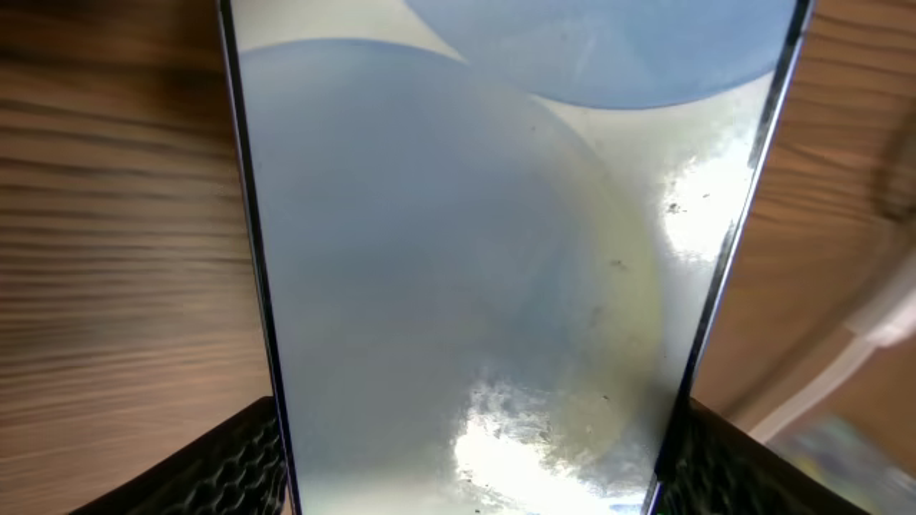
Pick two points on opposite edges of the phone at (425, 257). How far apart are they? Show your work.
Real size ~ 7.6 cm
Edge pixels: (254, 257), (730, 257)
Apparent size = 730 - 254 = 476 px
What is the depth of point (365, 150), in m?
0.065
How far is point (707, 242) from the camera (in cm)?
7.4
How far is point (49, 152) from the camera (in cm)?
9.4
